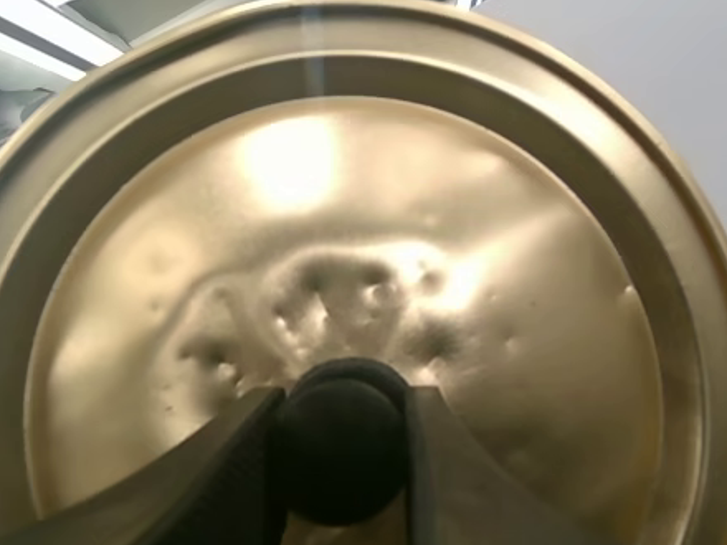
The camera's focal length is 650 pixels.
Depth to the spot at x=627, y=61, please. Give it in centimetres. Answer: 46.7 cm
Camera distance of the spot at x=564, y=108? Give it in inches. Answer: 5.1 in
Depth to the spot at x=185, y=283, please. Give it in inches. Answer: 5.3 in
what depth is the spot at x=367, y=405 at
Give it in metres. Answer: 0.115 m
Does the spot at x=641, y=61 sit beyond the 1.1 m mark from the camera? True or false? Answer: False
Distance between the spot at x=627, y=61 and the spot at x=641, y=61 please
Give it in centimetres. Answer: 1.1 cm
